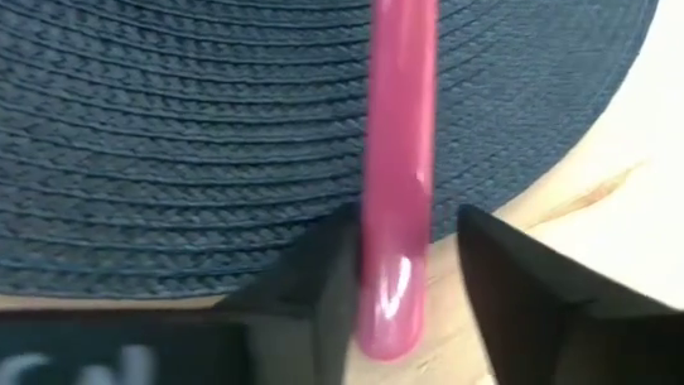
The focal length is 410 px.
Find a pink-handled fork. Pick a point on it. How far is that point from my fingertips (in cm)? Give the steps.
Where the fingertips would meet: at (402, 224), depth ≈ 10.9 cm
Pink-handled fork: at (399, 147), depth ≈ 9.3 cm
Forward = object depth − fingertip depth = 9.3 − 10.9 = -1.6 cm
Right of the fingertips ≈ -0.2 cm
Down from the fingertips ≈ -2.0 cm
Total distance = √(forward² + right² + down²) = √((-1.6)² + (-0.2)² + (-2.0)²) = 2.6 cm
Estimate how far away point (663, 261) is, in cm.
15.7
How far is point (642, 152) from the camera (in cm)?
15.6
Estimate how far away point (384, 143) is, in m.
0.094
